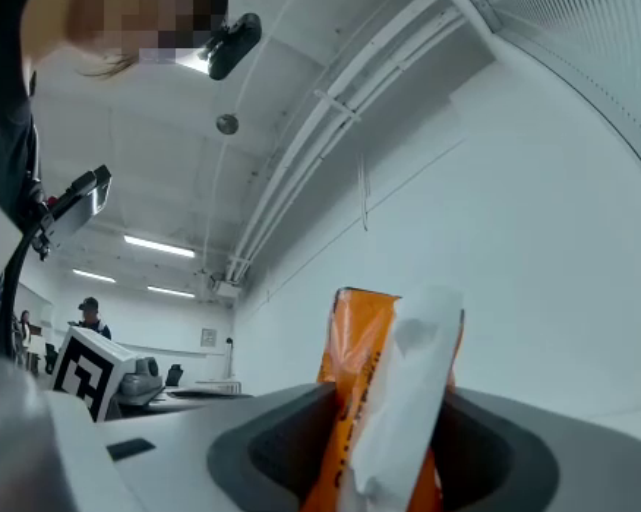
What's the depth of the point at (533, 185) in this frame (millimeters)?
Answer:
721 mm
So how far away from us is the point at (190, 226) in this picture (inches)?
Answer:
187.6 in
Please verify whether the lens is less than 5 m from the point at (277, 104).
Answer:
Yes
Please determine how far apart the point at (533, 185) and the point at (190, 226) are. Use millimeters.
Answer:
5554 mm
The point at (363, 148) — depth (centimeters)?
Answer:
222.8 cm
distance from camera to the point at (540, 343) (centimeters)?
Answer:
55.9 cm
